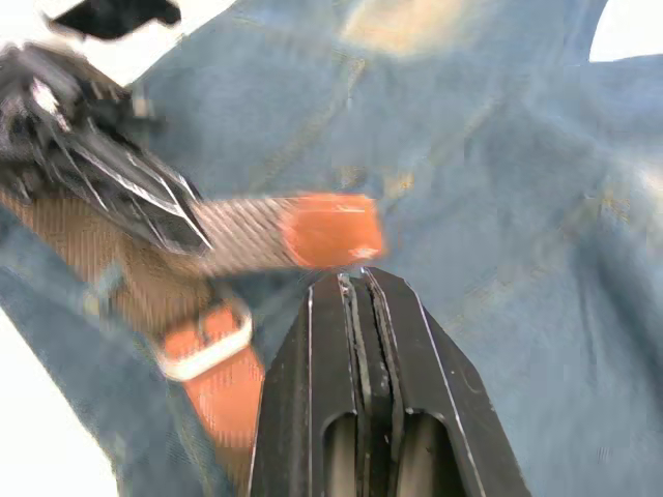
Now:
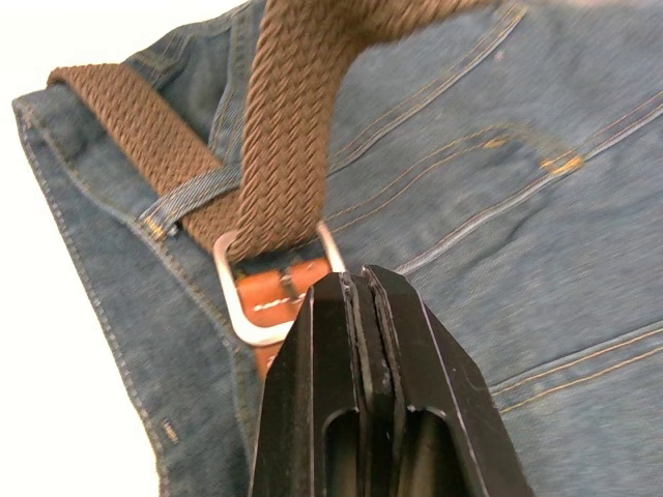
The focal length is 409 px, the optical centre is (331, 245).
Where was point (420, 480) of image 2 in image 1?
on the gripper
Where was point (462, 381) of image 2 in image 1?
on the gripper
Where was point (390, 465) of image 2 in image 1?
on the gripper
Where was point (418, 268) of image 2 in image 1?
hidden
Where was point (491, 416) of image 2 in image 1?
on the gripper
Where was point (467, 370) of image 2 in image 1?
on the gripper
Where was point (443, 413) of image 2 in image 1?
on the gripper
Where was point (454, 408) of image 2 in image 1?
on the gripper
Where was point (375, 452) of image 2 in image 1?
on the gripper
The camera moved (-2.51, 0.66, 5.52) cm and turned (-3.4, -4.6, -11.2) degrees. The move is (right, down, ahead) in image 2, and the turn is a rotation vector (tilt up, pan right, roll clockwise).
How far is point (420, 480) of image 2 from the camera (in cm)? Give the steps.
Same point in image 1: it moves with the camera, so can't triangulate
Estimated depth ≈ 6.0 cm
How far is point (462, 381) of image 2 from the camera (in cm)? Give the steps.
Same point in image 1: it moves with the camera, so can't triangulate
Estimated depth ≈ 6.1 cm
